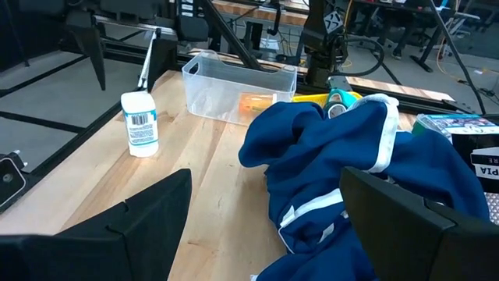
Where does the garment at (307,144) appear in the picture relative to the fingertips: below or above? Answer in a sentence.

The garment at (307,144) appears above the fingertips in the picture.

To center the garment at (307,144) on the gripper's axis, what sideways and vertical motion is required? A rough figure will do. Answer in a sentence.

To line the gripper up with the garment at (307,144) in its own frame, it should move 41 mm to the right and 26 mm down.

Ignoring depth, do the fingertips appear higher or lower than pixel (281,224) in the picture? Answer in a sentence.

The fingertips are higher in the picture.

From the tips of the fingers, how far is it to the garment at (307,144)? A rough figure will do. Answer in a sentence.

From the end effector fingertips to the garment at (307,144) it is 120 mm.

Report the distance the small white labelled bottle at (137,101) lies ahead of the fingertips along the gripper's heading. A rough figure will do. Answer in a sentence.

The axial distance from the jaws to the small white labelled bottle at (137,101) is 222 mm.

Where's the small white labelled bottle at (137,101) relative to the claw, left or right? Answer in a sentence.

Relative to my fingers, the small white labelled bottle at (137,101) is on my left.

